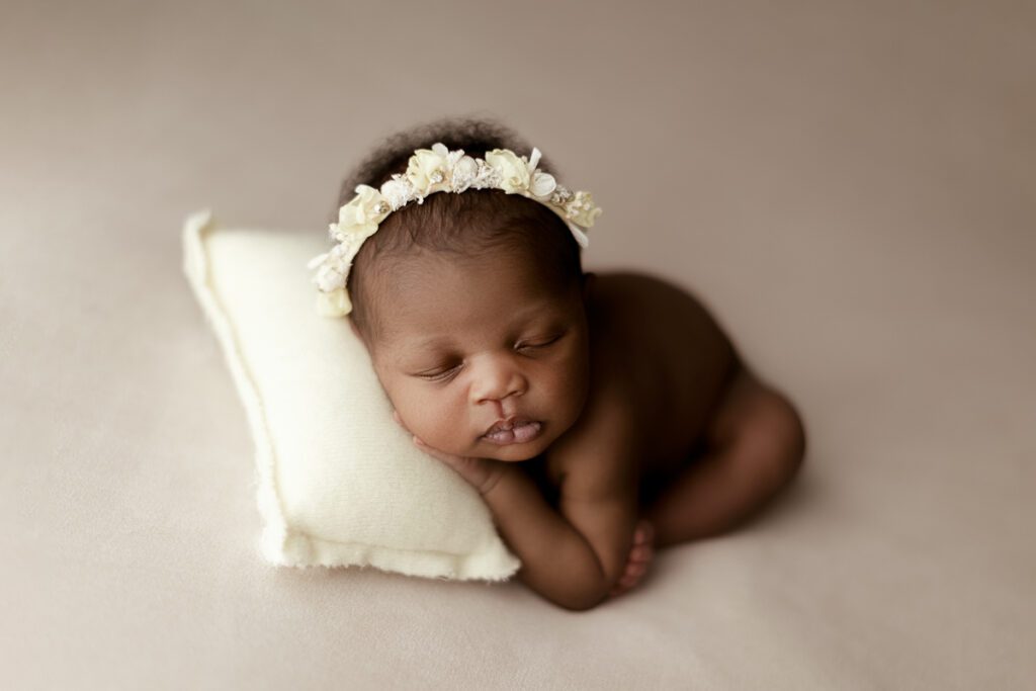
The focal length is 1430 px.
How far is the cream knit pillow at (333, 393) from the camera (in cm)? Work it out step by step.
Edge pixels: (194, 213), (416, 576)
Physical span ≈ 18.1 cm
Apparent span = √((416 - 194)² + (576 - 213)²) = 426 px
Distance from the camera = focal length · physical span / apparent span = 1430 · 18.1 / 426 = 60.8 cm
